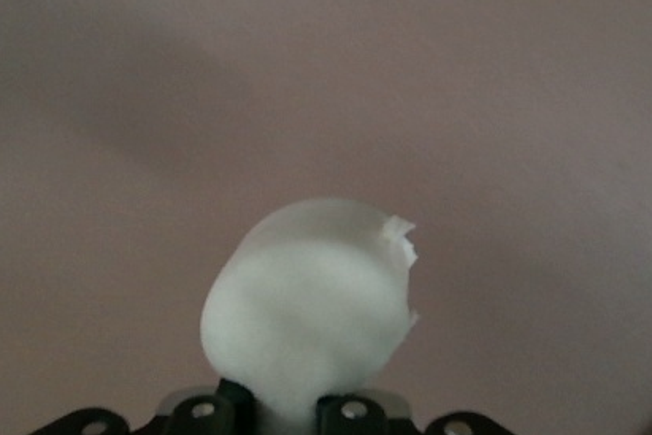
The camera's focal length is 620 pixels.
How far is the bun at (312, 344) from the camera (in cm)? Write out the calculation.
Physical size ≈ 3.9 cm
Opposite edges: (213, 286), (370, 378)
Size in the image = sqrt((370 - 213)^2 + (378 - 286)^2) = 182 px
Distance from the camera = focal length * physical size / size in the image = 620 * 3.9 / 182 = 13.3 cm
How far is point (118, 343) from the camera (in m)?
0.323
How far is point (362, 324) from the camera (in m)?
0.125
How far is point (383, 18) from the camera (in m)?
0.289
